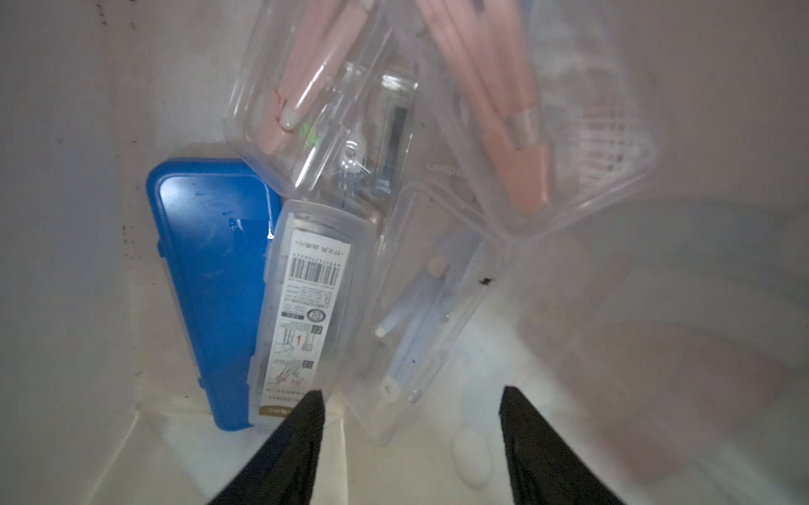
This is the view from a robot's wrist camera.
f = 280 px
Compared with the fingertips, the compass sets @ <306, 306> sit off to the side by 4.5 cm left.
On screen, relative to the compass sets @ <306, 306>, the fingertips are lower.
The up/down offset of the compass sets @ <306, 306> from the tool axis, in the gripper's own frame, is 1.0 cm up.
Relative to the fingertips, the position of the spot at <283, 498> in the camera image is lower.
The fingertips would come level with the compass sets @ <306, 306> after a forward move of 4.0 cm.
